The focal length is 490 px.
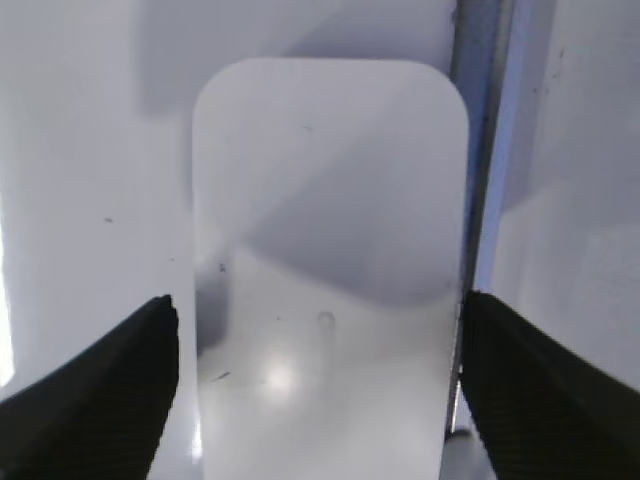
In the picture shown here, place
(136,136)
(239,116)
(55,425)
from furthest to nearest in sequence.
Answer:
(136,136) → (239,116) → (55,425)

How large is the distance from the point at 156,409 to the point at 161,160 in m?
0.07

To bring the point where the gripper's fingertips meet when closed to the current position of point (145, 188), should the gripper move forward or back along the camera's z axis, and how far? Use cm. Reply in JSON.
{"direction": "forward", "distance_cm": 2.4}

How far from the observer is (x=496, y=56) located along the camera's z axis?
0.13 m

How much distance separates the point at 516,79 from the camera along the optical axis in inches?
5.30

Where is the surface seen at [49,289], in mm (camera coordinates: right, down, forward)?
(-84, 21, 153)

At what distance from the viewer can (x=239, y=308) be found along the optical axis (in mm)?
120

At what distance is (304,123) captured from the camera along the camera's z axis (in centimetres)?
11.9

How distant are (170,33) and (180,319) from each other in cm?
8.4

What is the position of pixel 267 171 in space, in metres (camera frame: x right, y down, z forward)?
(-0.013, -0.012, 0.119)

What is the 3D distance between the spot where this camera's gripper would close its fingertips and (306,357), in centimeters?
0.9

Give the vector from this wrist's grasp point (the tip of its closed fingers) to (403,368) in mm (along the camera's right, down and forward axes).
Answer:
(22, 12, 3)

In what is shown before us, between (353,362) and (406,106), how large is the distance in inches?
2.54

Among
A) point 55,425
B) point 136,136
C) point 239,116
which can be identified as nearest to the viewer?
point 55,425

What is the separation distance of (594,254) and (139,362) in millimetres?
135

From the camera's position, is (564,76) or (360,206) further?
(564,76)

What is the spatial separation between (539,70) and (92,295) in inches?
5.88

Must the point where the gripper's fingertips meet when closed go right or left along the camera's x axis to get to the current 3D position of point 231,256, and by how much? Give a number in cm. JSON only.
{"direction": "left", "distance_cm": 2.1}

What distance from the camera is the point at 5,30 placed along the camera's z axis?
0.14 meters

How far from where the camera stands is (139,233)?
14.8cm

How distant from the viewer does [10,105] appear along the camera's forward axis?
140 millimetres

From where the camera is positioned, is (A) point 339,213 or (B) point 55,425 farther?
(A) point 339,213

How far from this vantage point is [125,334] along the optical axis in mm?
96

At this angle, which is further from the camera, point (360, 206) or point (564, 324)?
point (564, 324)

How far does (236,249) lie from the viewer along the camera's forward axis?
11.8 cm

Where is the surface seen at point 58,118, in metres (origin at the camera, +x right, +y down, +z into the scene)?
(-0.075, -0.029, 0.141)

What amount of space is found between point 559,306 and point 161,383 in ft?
0.40
